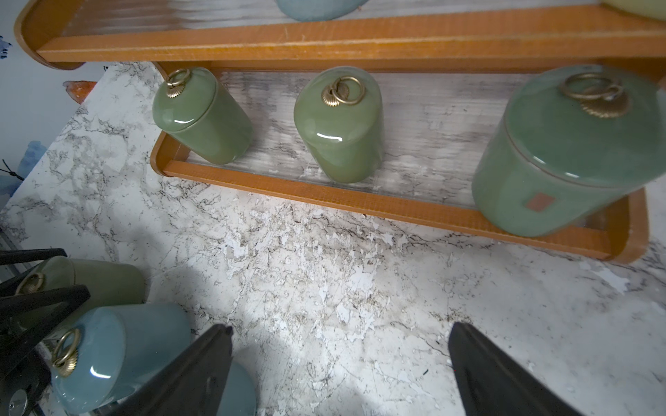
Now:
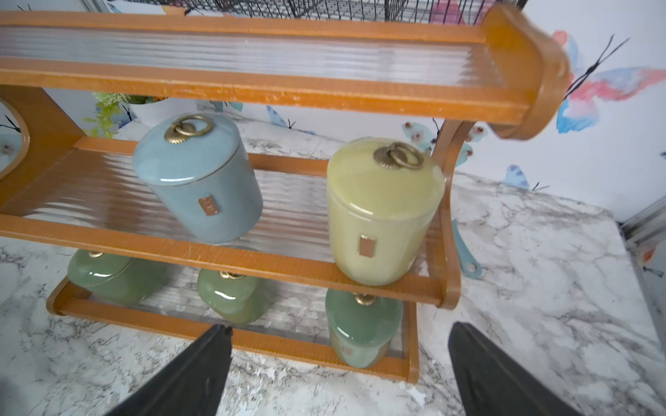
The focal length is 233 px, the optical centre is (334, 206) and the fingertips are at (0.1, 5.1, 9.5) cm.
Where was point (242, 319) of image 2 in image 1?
[347, 177]
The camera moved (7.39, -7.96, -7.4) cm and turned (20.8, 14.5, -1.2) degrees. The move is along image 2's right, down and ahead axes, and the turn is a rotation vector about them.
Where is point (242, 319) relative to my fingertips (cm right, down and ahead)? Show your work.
Same point in image 1: (347, 177)
Lens distortion: small, but non-square pixels can throw off triangulation
Depth ≈ 29.2 cm
Right of the camera ≈ -11.6 cm
Down from the camera ≈ 13.3 cm
From the fingertips = (right, down, depth) - fingertips = (-11.6, 13.3, 29.2) - (0.1, 5.1, 9.5) = (-11.7, 8.2, 19.7) cm
Between the fingers? no
